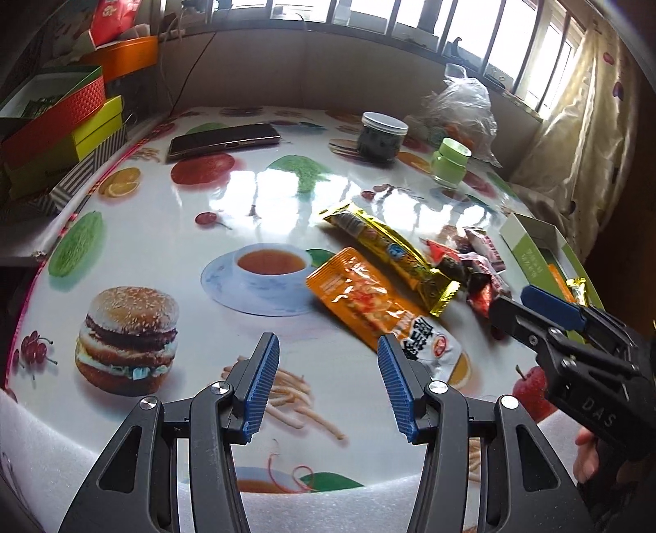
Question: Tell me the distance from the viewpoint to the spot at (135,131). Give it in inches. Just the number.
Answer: 13.0

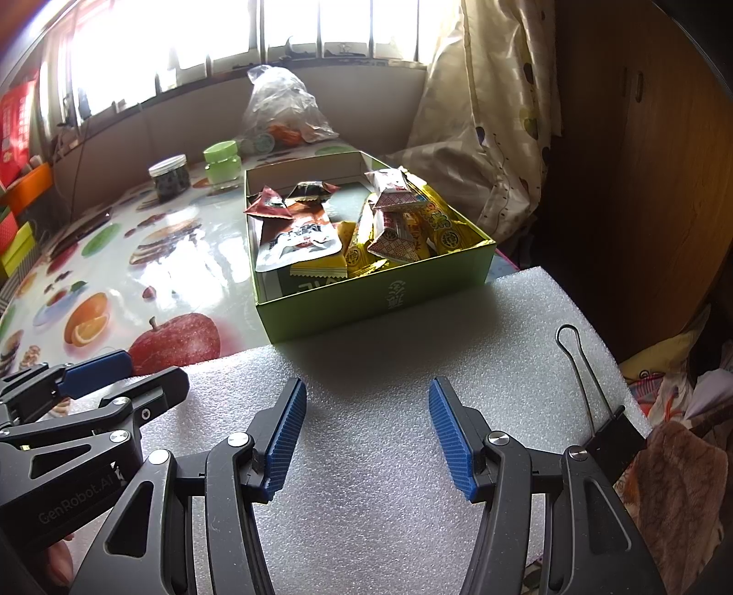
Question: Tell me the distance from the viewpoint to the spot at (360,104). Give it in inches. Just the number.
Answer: 23.3

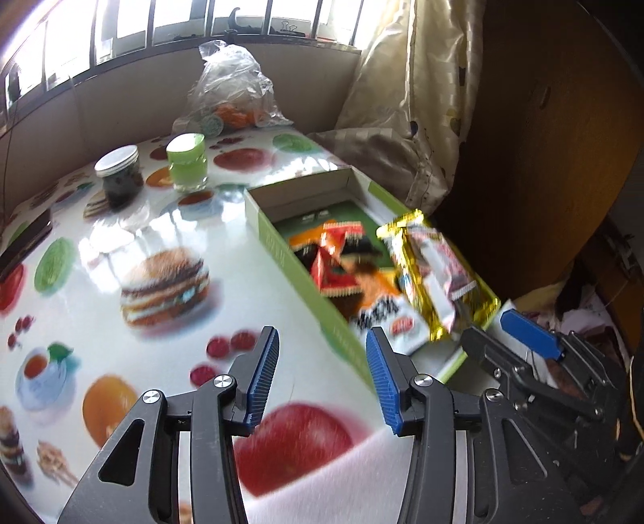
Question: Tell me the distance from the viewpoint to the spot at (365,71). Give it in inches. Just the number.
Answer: 20.7

